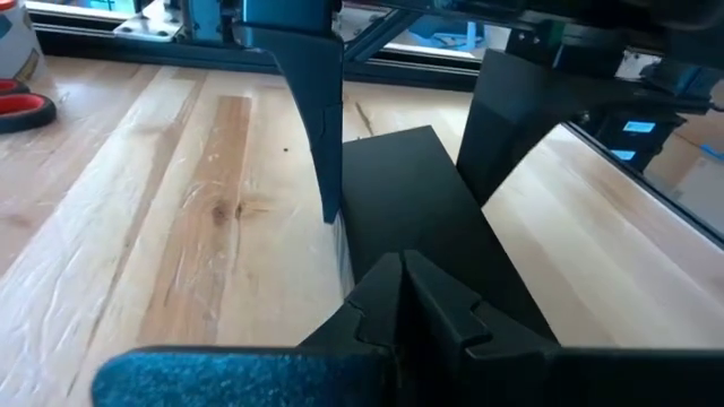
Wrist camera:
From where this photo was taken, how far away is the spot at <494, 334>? 60 mm
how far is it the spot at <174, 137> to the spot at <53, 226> 114 mm
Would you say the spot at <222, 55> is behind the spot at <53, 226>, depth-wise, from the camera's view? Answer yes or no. yes
